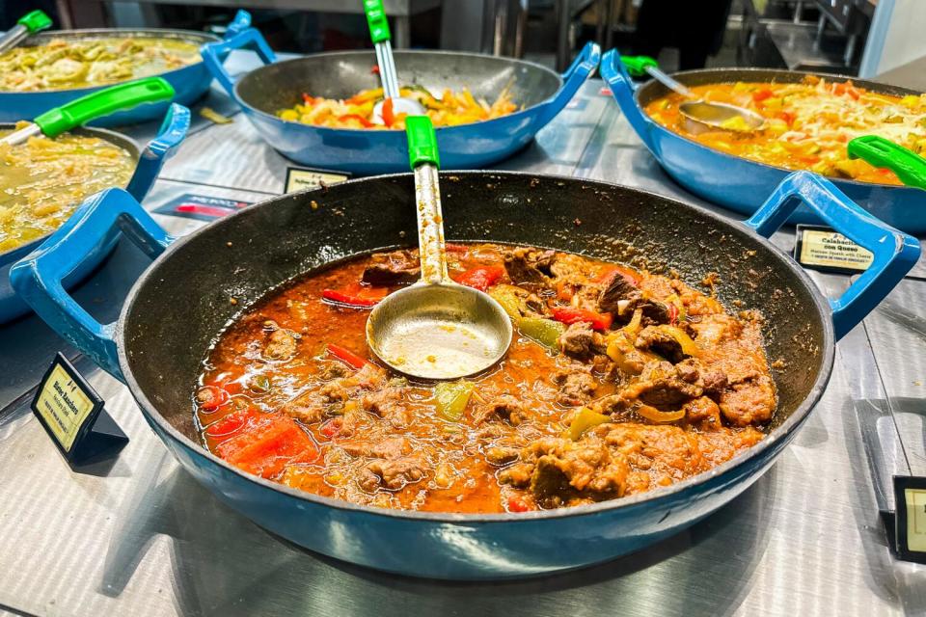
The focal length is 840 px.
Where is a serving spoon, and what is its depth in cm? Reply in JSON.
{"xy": [436, 301], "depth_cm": 54.8}
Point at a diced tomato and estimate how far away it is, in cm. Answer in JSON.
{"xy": [268, 445], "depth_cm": 43.7}
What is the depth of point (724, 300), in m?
0.549
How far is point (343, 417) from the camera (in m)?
0.459
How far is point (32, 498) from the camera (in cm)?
43.8
